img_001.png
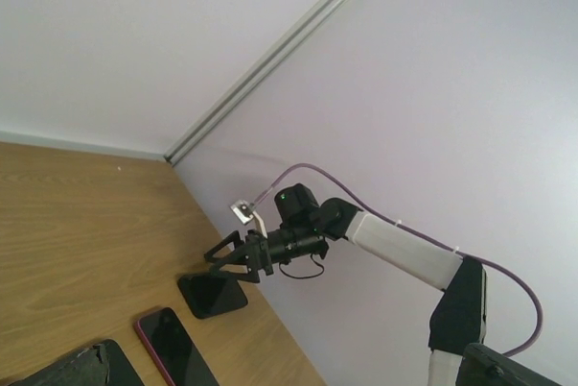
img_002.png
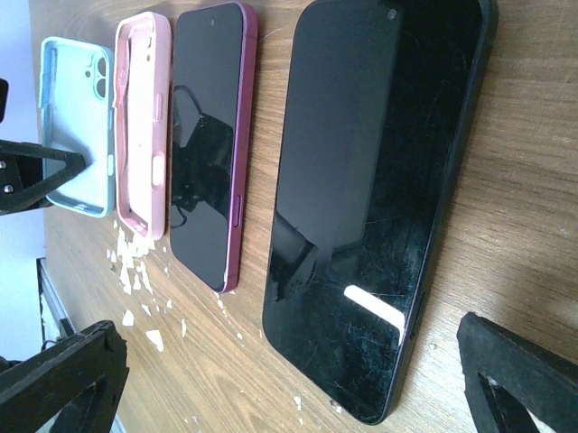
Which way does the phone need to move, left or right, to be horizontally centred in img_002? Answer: left
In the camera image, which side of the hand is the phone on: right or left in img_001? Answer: left
